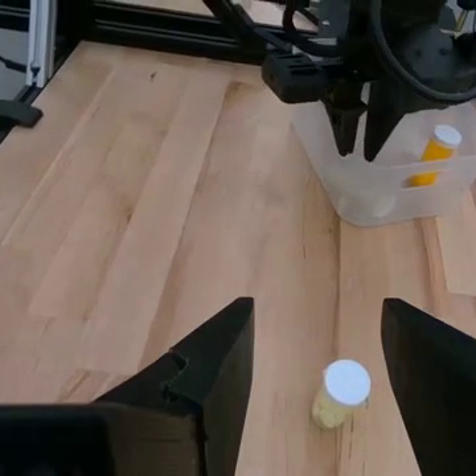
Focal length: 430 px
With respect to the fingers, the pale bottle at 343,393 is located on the right.
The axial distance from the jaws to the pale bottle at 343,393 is 96mm.
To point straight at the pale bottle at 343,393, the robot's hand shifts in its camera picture down.
